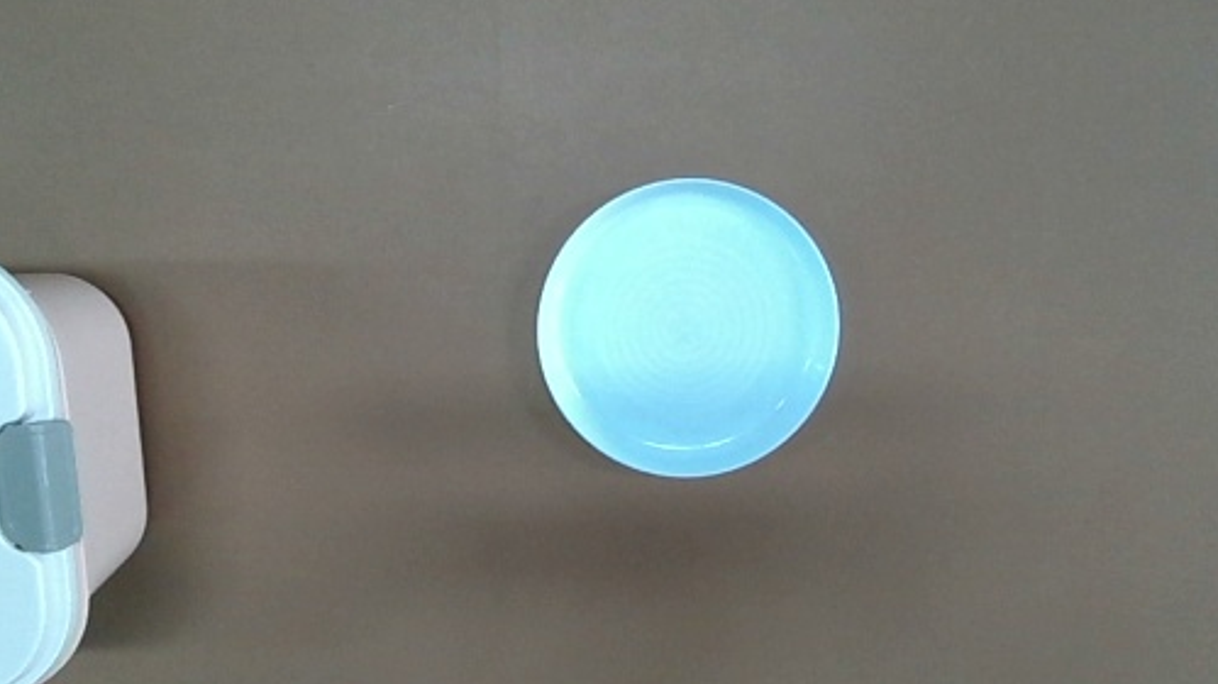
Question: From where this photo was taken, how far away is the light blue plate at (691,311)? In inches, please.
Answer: Roughly 23.2 inches.

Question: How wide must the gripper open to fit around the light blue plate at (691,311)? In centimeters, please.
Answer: Best guess: 18.3 centimeters.

